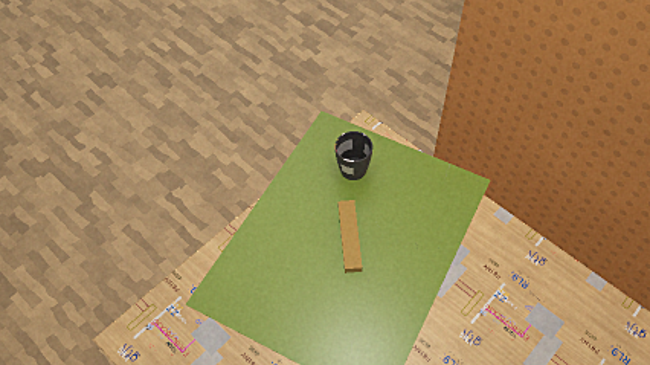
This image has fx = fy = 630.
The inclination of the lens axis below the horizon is 57 deg.
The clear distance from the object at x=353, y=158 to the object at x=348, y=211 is 43 millimetres.
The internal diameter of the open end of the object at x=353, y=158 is 56 millimetres.
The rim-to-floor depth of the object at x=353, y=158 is 60 millimetres.
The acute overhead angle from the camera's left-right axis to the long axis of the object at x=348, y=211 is 86 deg.
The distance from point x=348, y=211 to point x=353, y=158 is 109 millimetres.
